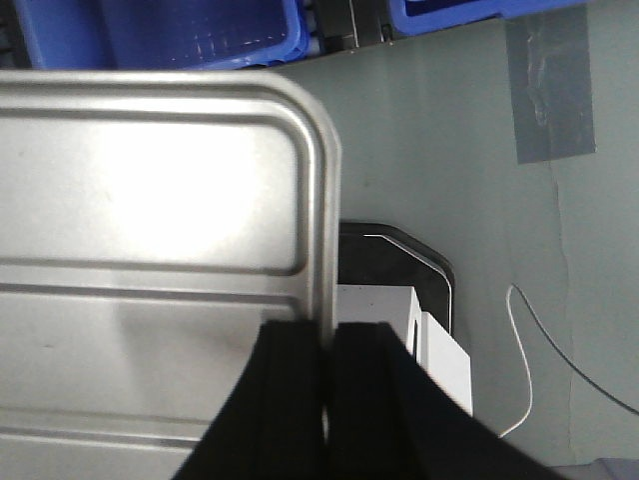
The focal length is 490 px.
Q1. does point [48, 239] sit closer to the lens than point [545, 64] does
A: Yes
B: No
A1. A

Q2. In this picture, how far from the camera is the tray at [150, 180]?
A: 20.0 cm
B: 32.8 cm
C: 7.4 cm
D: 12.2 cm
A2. D

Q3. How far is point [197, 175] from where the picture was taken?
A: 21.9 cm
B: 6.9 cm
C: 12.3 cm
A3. C

